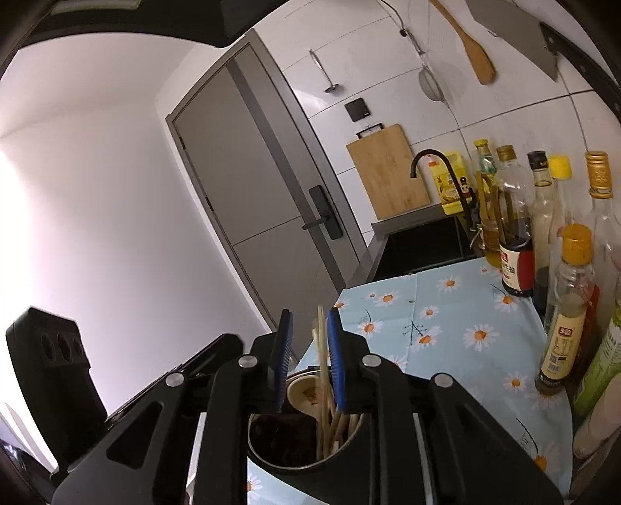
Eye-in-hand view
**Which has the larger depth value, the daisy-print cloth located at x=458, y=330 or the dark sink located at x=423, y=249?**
Looks like the dark sink.

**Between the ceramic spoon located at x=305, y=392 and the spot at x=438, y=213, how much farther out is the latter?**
My estimate is 67.4 cm.

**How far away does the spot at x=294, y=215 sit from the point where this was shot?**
Its depth is about 126.5 cm.

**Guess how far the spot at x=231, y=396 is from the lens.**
Roughly 5.9 cm.

